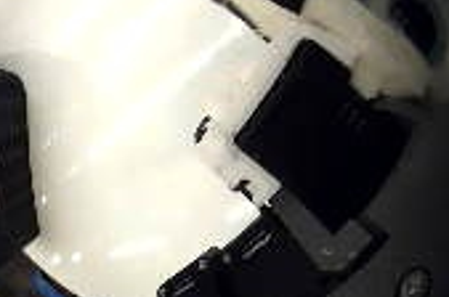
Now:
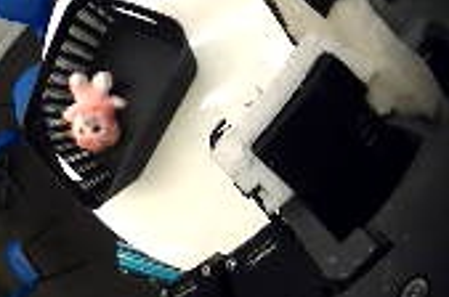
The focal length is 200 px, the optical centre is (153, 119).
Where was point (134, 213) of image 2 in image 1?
[56, 265]
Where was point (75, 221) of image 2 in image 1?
hidden
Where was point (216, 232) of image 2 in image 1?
[131, 293]
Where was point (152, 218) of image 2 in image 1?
[71, 272]
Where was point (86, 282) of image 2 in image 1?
hidden
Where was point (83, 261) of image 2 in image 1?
hidden
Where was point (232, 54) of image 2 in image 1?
[50, 53]
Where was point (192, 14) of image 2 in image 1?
[8, 15]
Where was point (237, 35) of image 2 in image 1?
[49, 19]
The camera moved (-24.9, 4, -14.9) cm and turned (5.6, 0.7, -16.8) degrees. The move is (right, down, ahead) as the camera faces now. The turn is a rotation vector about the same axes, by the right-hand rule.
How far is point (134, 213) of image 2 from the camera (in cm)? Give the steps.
Match in image 1: (56, 265)
Lens distortion: too large to triangulate
Depth by eye ~ 45.4 cm
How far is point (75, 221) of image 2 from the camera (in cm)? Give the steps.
Match in image 1: hidden, so can't triangulate
Depth by eye ~ 165.0 cm
